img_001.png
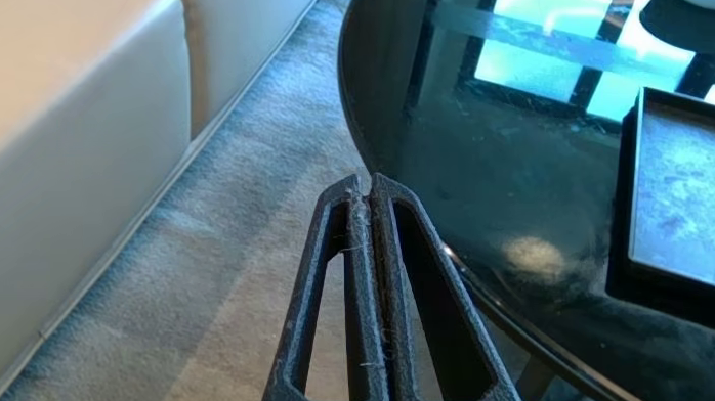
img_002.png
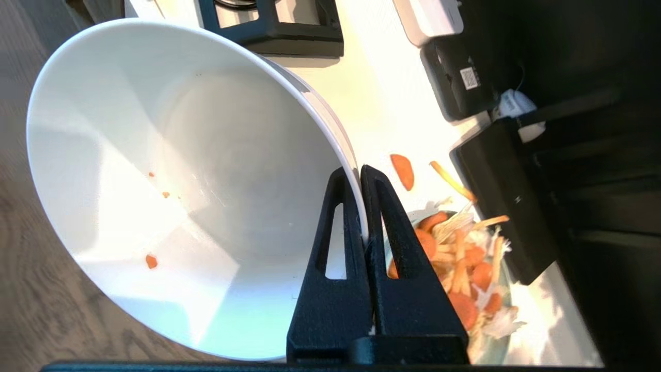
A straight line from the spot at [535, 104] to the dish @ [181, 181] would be 47.9 centimetres long.
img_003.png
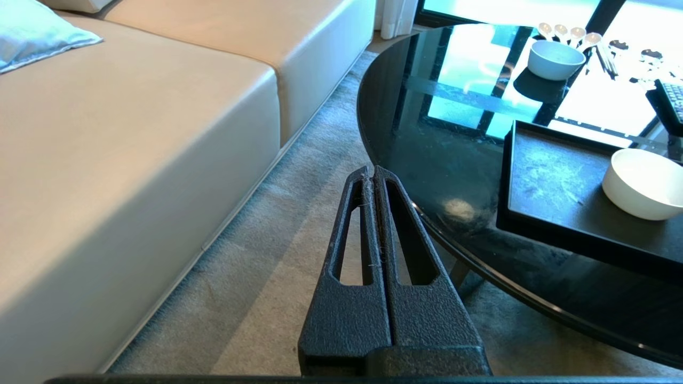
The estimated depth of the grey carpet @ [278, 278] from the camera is 90.4 centimetres.
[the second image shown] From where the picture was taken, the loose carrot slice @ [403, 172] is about 37.4 centimetres away.
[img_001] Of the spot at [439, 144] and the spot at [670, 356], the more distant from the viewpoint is the spot at [439, 144].
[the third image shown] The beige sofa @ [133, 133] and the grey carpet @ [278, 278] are 48.6 centimetres apart.
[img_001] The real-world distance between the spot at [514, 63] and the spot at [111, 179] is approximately 47.8 centimetres.
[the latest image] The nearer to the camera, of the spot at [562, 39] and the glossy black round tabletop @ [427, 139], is the glossy black round tabletop @ [427, 139].
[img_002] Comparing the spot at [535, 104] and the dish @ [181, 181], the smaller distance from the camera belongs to the dish @ [181, 181].
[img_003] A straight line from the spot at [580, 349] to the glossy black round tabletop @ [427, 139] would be 65.9 centimetres long.
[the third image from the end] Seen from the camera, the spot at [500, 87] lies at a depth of 67.5 centimetres.
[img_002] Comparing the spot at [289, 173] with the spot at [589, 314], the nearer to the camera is the spot at [289, 173].
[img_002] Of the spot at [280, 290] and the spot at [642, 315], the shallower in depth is the spot at [280, 290].
